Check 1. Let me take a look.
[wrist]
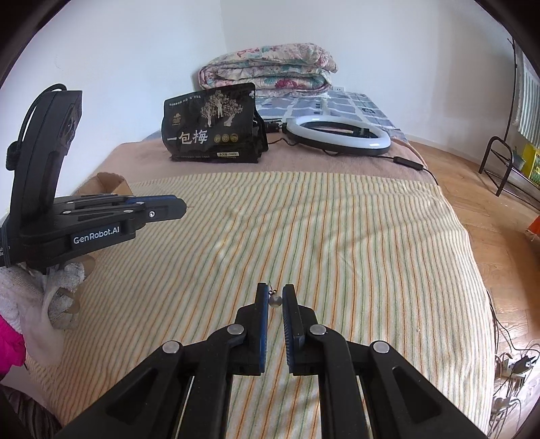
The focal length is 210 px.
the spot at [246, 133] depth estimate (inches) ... 13
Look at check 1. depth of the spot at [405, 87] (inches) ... 39
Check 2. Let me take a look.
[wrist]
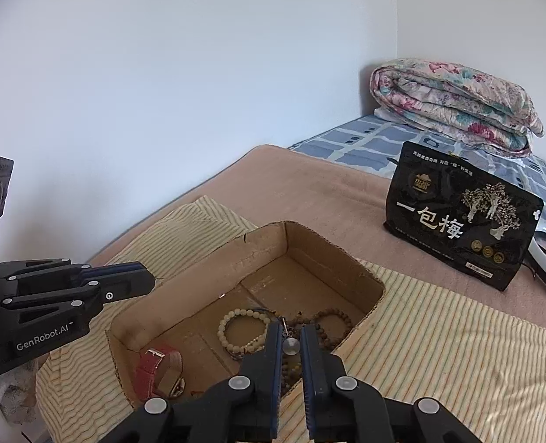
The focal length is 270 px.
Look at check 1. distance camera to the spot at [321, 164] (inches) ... 14
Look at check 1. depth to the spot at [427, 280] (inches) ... 7
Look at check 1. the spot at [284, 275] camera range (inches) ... 8
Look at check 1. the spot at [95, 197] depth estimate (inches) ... 5
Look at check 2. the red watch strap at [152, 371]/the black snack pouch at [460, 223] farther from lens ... black snack pouch
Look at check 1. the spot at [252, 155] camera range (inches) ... 14
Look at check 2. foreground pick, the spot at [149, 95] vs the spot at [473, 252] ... spot at [473, 252]
